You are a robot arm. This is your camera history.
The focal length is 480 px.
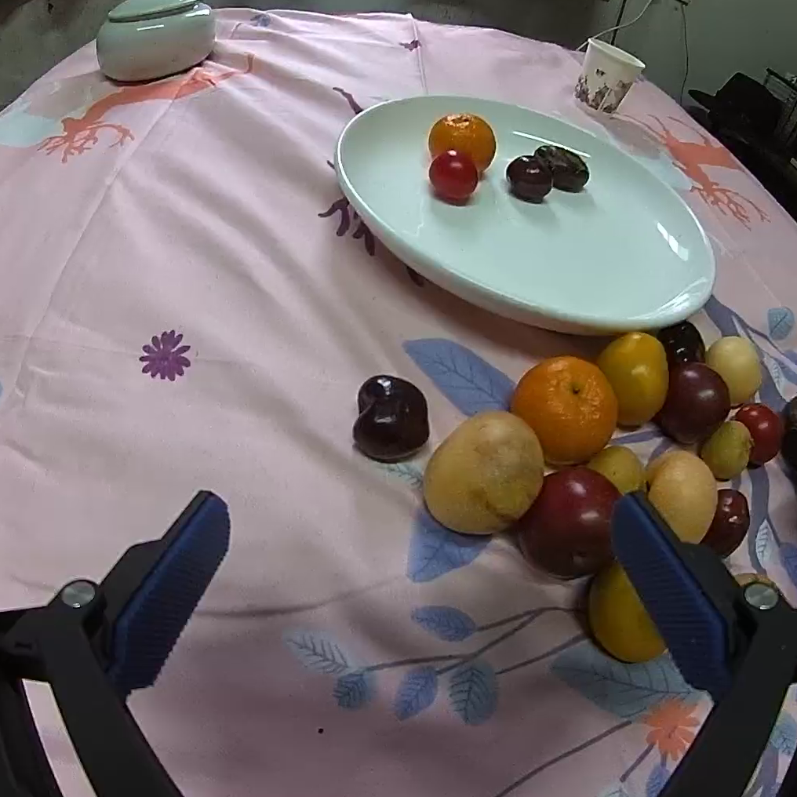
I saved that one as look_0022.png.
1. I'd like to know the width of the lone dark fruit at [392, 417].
Around 27 millimeters.
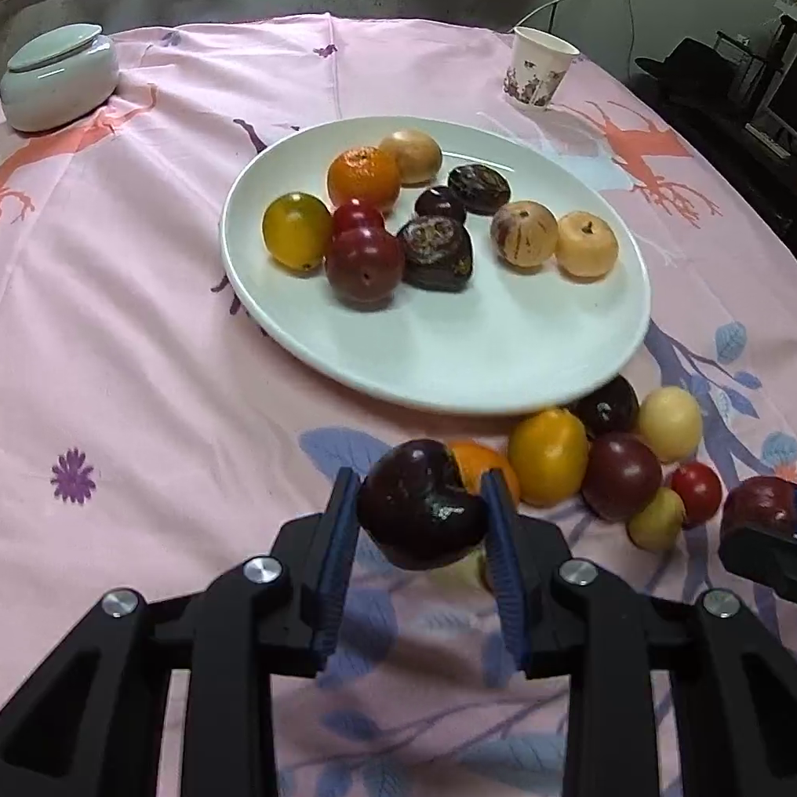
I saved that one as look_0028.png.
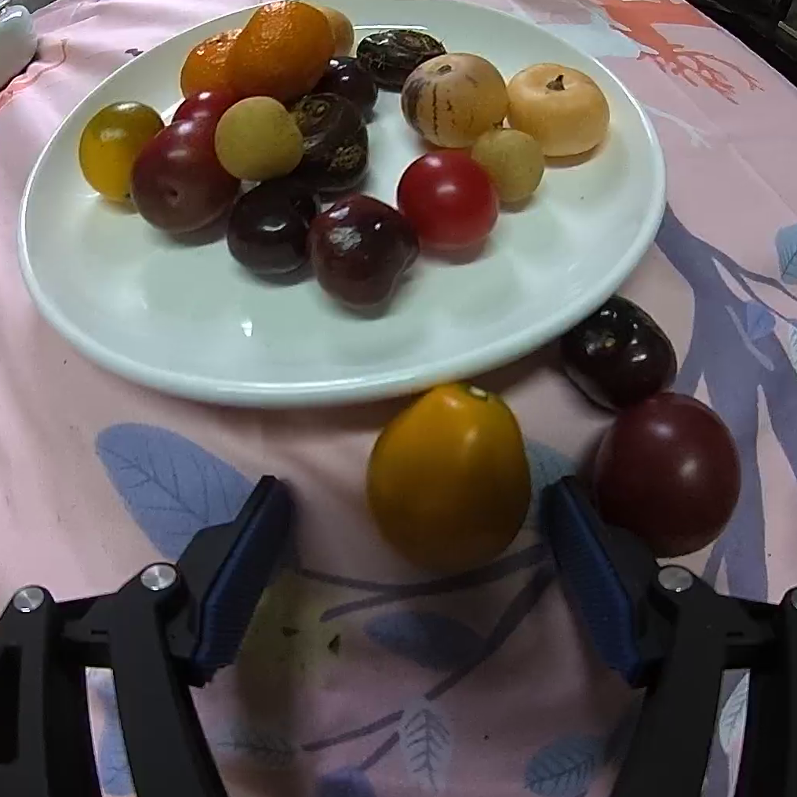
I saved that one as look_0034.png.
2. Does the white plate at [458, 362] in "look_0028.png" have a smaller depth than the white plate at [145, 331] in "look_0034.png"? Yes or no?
No.
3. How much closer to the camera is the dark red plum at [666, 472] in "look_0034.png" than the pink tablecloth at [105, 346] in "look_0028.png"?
121 millimeters.
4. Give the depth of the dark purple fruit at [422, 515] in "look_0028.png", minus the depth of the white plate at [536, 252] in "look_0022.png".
-172 millimeters.
